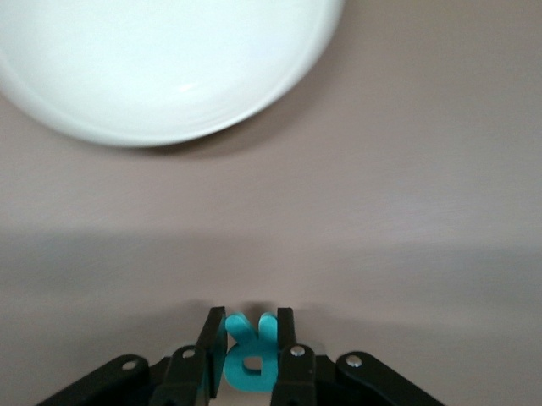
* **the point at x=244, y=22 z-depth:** 19.9 centimetres
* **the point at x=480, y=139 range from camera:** 19.3 centimetres
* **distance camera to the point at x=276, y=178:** 19.1 centimetres
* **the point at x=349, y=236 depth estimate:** 18.7 centimetres
